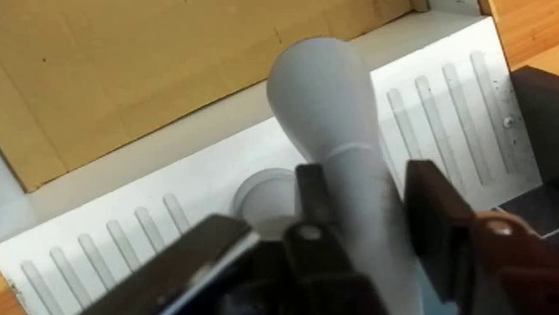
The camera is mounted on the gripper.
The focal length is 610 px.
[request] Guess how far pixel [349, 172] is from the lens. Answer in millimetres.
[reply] 165
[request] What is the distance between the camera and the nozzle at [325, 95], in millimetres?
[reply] 185
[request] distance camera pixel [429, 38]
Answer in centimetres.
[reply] 37.6
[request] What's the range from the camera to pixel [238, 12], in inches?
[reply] 17.0
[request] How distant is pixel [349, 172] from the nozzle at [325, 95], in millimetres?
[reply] 31
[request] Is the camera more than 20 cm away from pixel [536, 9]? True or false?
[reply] True.
